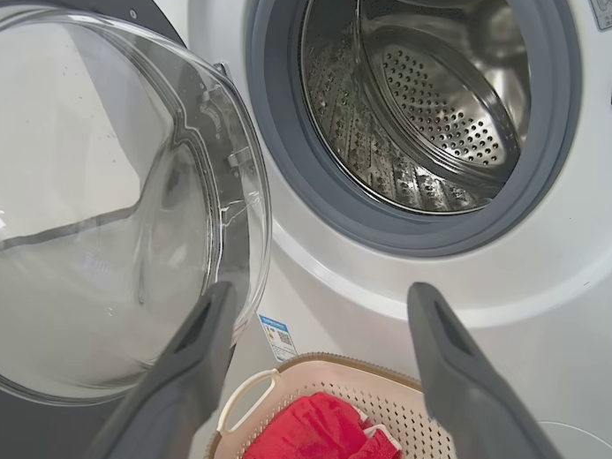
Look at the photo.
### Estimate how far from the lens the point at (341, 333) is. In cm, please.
56.2

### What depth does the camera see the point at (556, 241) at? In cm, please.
34.4

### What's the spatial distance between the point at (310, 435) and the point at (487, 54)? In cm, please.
54.9

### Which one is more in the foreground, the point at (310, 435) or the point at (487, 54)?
point at (310, 435)

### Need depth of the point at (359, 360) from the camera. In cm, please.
56.7

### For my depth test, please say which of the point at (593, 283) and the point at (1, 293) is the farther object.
point at (593, 283)

